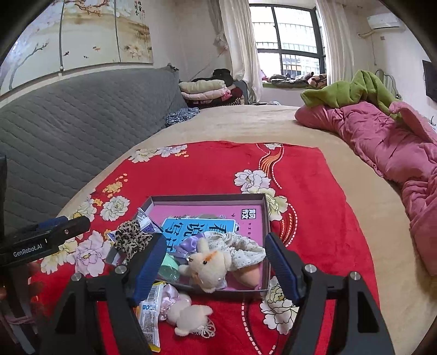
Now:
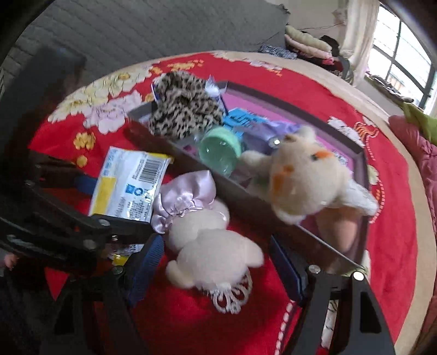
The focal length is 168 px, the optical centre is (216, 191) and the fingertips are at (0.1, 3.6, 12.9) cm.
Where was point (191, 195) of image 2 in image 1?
[168, 298]
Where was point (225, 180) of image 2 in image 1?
[177, 285]
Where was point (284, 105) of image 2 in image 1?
[196, 197]
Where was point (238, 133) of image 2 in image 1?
[172, 256]
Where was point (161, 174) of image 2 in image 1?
[157, 294]
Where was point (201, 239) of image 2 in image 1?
[182, 314]
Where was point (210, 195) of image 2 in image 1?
[175, 294]
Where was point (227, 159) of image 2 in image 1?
[173, 273]
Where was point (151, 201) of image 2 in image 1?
[155, 309]
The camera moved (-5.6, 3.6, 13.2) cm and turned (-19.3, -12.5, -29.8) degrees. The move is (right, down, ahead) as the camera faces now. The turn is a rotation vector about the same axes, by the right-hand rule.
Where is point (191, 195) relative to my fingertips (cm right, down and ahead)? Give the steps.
In image 1: (168, 298)
Lens distortion: too large to triangulate
Depth by eye ≈ 11.9 cm
Right of the camera = (x - centre x) · depth / focal length = (191 - 216) · 11.9 / 168 = -1.8 cm
Down from the camera = (y - centre y) · depth / focal length = (195 - 191) · 11.9 / 168 = 0.3 cm
Offset = (right, down, depth) - fingertips = (-1.8, 0.3, 11.9) - (0.1, 3.6, 12.9) = (-1.9, -3.3, -1.0) cm
Would closing now pinch that exact spot? no
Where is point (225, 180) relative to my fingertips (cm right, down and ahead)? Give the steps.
In image 1: (177, 285)
Lens distortion: too large to triangulate
Depth by eye ≈ 12.4 cm
Right of the camera = (x - centre x) · depth / focal length = (225 - 216) · 12.4 / 168 = 0.7 cm
Down from the camera = (y - centre y) · depth / focal length = (180 - 191) · 12.4 / 168 = -0.8 cm
Offset = (right, down, depth) - fingertips = (0.7, -0.8, 12.4) - (0.1, 3.6, 12.9) = (0.6, -4.4, -0.5) cm
Would closing now pinch that exact spot? no
